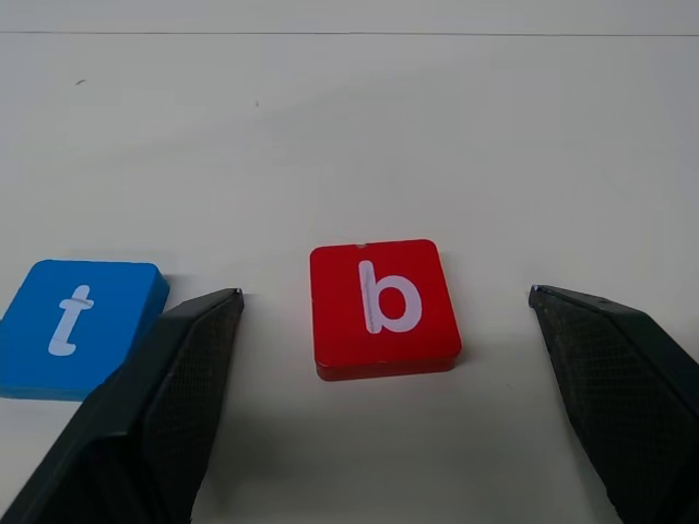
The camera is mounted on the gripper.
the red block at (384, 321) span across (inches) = 1.3
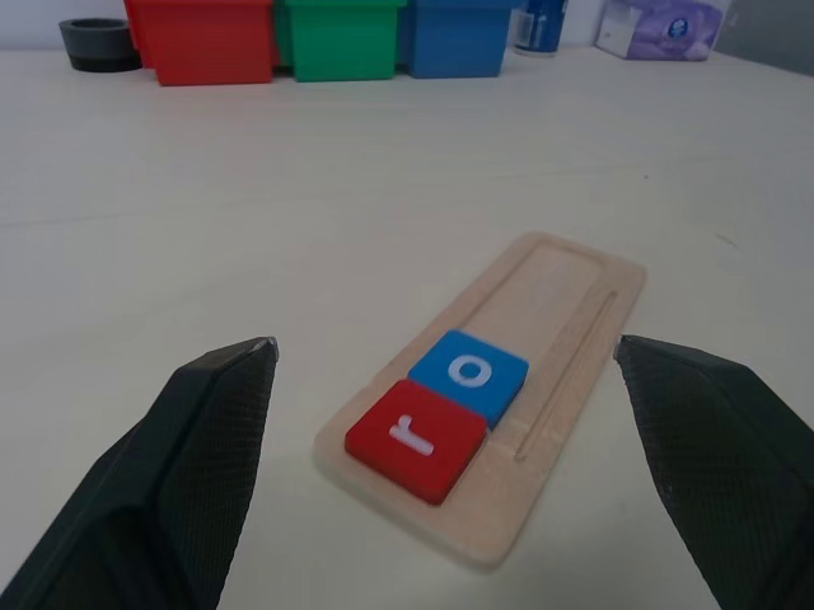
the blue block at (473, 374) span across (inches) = 1.3
